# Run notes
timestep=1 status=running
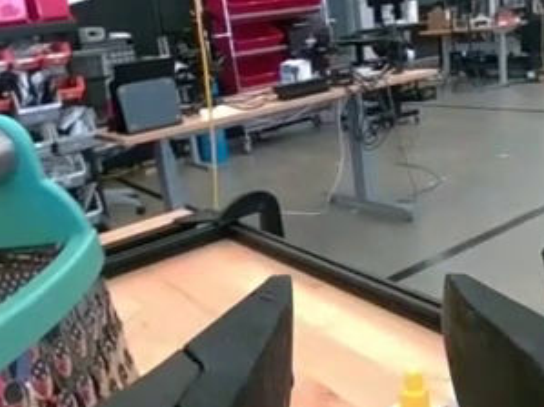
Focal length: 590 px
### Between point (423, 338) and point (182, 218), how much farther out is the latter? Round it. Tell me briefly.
35 centimetres more distance.

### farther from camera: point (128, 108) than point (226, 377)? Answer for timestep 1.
Yes

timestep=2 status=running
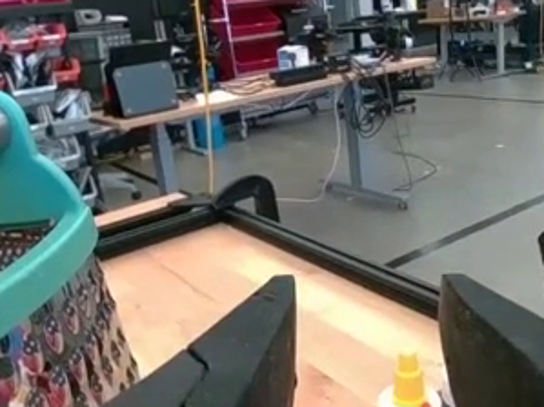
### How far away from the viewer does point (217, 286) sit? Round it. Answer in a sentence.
It's about 61 centimetres away.

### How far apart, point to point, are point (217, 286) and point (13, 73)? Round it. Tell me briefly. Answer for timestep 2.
Roughly 180 centimetres in a straight line.

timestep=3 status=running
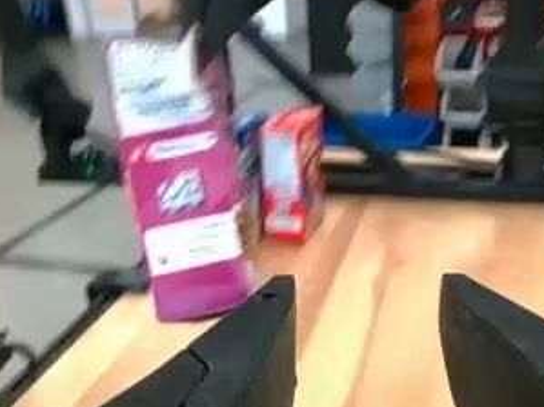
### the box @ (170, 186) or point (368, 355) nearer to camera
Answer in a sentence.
I'd say the box @ (170, 186).

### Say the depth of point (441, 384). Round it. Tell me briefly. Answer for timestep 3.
About 39 centimetres.

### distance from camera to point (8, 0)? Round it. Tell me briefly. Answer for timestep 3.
69 centimetres from the camera.

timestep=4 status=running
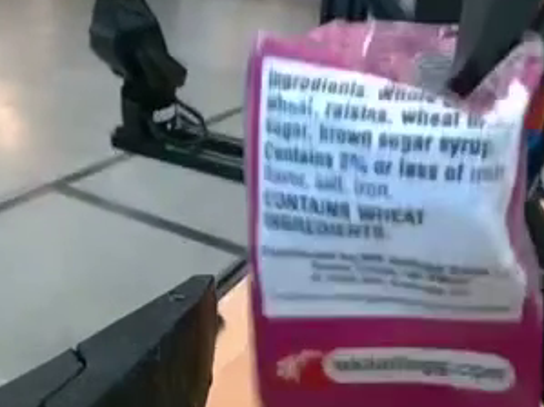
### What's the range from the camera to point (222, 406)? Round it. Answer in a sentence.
That's 36 centimetres.

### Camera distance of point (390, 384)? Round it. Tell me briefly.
Somewhere near 8 centimetres.

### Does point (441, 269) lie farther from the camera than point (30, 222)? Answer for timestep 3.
No

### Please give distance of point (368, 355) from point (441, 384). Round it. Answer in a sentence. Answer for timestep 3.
I'd say 6 centimetres.

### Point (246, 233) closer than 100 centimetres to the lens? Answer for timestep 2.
Yes

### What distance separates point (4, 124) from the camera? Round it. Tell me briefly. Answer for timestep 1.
About 25 centimetres from the camera.

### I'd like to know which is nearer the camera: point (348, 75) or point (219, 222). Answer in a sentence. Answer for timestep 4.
Point (348, 75) is closer to the camera.

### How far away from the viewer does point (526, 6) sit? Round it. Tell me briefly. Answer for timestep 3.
Looks like 56 centimetres.

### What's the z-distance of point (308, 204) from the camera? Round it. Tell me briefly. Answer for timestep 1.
Somewhere near 361 centimetres.

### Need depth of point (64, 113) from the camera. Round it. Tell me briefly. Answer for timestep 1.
Around 219 centimetres.

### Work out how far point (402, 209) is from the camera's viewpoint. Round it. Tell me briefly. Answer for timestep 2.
Roughly 308 centimetres.

